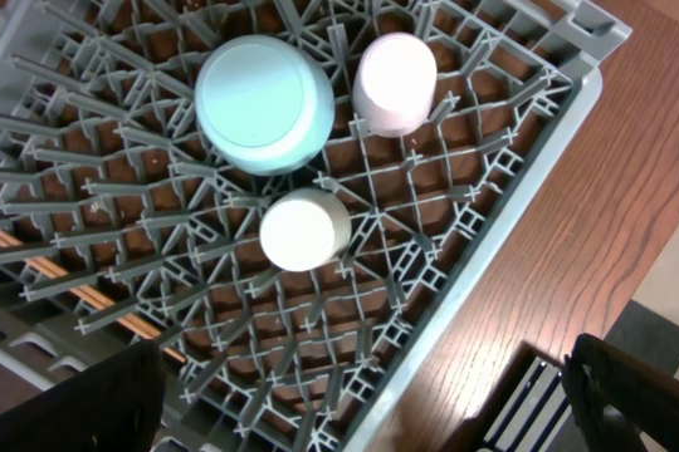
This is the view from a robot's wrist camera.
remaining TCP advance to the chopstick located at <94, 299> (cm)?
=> 27.0 cm along the approach axis.
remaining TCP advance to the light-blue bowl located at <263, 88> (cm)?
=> 26.1 cm along the approach axis.
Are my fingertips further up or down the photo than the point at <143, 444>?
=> The fingertips are further up in the photo.
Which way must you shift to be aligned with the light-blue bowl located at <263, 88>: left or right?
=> It's left for the light-blue bowl located at <263, 88>.
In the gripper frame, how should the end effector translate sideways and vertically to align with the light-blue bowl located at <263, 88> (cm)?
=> Go 7.6 cm to the left and 3.5 cm up.
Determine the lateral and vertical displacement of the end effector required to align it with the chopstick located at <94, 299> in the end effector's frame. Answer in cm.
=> The sideways and vertical offset from the gripper's axis to the chopstick located at <94, 299> is 27.1 cm to the left and 17.1 cm down.
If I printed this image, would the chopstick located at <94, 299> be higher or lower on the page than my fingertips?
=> In the image, the chopstick located at <94, 299> appears higher than the fingertips.
